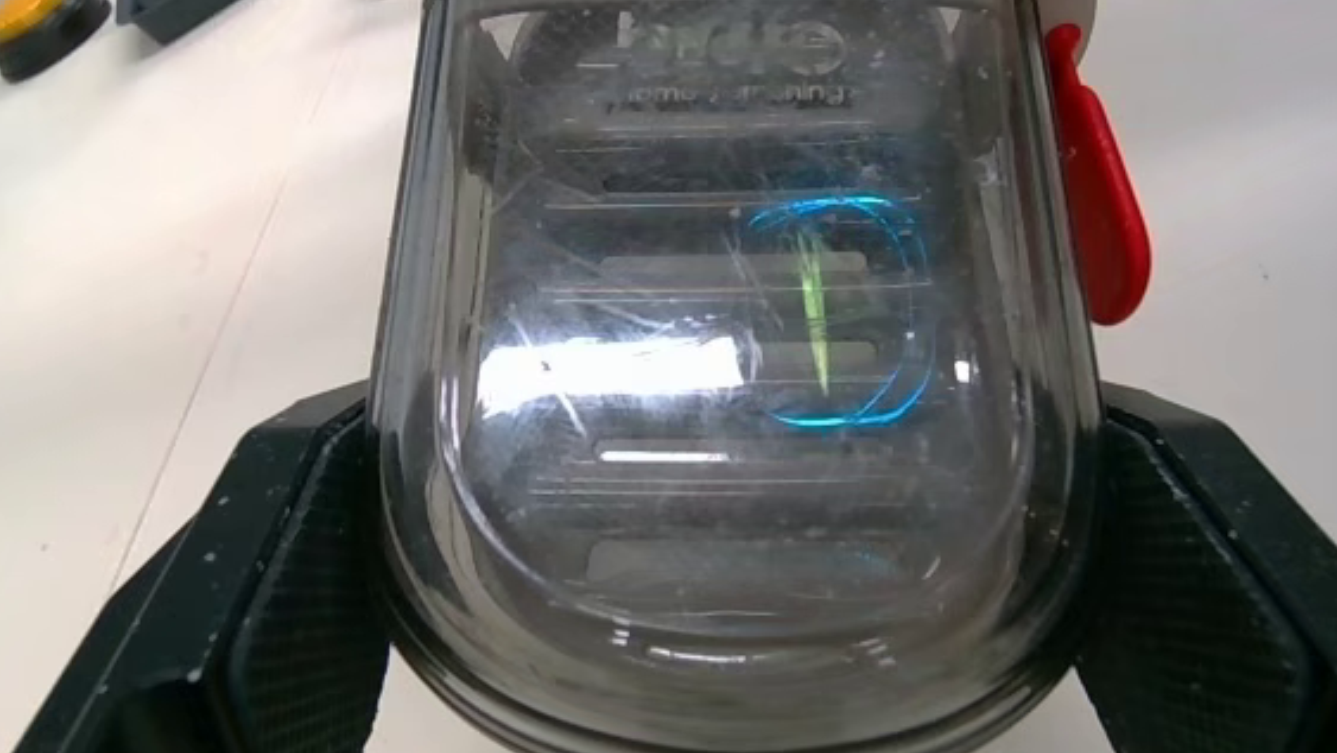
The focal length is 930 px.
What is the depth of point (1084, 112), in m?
0.095
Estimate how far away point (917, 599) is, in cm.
7.3
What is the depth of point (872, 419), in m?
0.079
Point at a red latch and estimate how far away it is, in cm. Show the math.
Position in the image: (1095, 210)
Opposite edges: (1074, 28), (1125, 318)
Apparent span = sqrt((1125 - 1074)**2 + (318 - 28)**2) = 294 px
Real span ~ 3.2 cm
Depth = focal length * real span / apparent span = 930 * 3.2 / 294 = 10.1 cm
